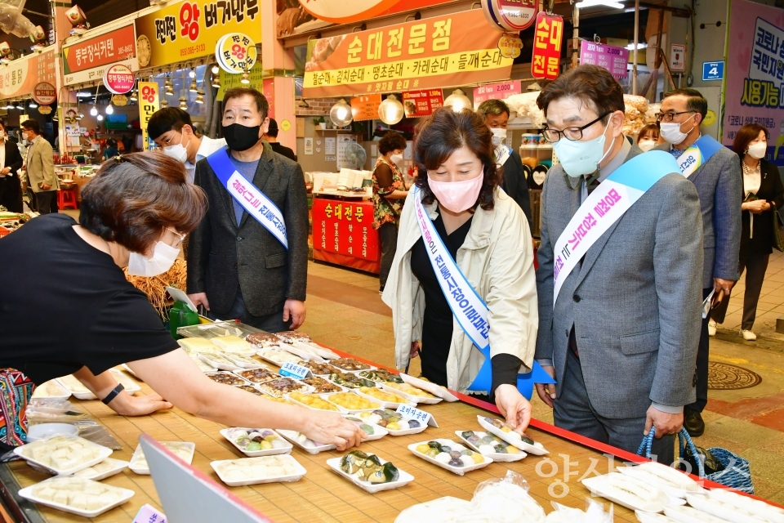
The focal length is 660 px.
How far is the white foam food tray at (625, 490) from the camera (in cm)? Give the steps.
Edge pixels: (585, 479), (662, 510)
True size ≈ 19.5 cm
Size in pixels = √((662 − 585)² + (510 − 479)²) = 83 px
Depth = focal length × true size ÷ size in pixels = 660 × 19.5 ÷ 83 = 155.1 cm
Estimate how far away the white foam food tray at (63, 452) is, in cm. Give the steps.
Edge pixels: (13, 452), (112, 452)
True size ≈ 25.0 cm
Size in pixels = 112 − 13 = 99 px
Depth = focal length × true size ÷ size in pixels = 660 × 25.0 ÷ 99 = 166.7 cm
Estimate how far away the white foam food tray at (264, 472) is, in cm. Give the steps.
Edge pixels: (217, 474), (302, 466)
True size ≈ 21.1 cm
Size in pixels = √((302 − 217)² + (474 − 466)²) = 85 px
Depth = focal length × true size ÷ size in pixels = 660 × 21.1 ÷ 85 = 163.8 cm
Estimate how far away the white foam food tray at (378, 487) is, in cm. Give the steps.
Edge pixels: (326, 462), (413, 479)
True size ≈ 21.5 cm
Size in pixels = √((413 − 326)² + (479 − 462)²) = 89 px
Depth = focal length × true size ÷ size in pixels = 660 × 21.5 ÷ 89 = 159.4 cm
